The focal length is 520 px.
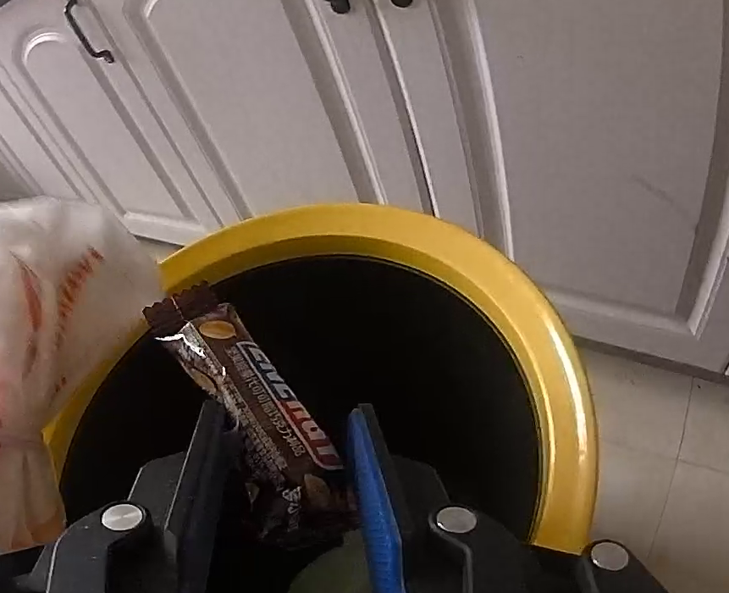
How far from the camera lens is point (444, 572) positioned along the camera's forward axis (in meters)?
0.074

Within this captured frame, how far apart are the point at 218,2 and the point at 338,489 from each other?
20.78 inches

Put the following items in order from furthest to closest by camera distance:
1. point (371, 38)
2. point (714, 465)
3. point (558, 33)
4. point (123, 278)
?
point (714, 465), point (371, 38), point (558, 33), point (123, 278)

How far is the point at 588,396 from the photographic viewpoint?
0.172 m

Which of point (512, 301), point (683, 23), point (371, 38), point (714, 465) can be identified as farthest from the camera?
point (714, 465)

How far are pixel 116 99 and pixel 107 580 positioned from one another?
806mm

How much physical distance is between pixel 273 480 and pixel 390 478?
0.096 ft

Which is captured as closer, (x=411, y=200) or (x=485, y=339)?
(x=485, y=339)

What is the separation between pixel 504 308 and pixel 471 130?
31.7 centimetres

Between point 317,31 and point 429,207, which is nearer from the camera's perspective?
point 317,31

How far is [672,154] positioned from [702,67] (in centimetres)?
9.1

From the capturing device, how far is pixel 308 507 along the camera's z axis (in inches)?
4.14

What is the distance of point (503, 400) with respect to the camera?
236mm

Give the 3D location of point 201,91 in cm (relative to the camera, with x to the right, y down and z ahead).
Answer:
(-20.3, -26.4, 60.6)

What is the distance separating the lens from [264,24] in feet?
1.570

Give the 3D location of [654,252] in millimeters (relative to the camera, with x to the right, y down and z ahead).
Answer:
(303, -43, 477)

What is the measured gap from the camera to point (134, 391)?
280 millimetres

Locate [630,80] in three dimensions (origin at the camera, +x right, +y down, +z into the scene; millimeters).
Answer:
(221, -170, 355)

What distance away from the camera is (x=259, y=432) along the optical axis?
115 mm

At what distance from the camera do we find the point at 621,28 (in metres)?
0.324

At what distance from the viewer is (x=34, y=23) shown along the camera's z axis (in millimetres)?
614

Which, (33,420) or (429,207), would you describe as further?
(429,207)

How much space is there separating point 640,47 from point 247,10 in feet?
1.241
